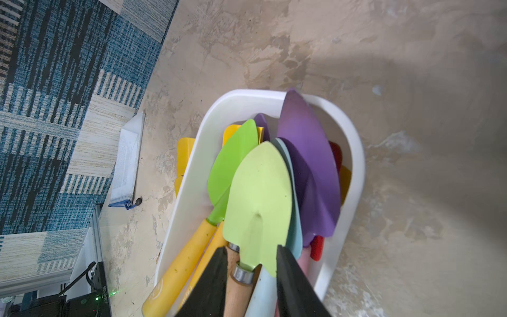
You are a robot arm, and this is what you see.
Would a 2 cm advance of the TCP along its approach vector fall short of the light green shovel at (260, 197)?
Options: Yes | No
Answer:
Yes
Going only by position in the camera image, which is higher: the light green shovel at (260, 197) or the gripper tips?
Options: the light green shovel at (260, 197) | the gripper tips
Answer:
the light green shovel at (260, 197)
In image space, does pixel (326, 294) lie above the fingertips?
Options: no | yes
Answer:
no
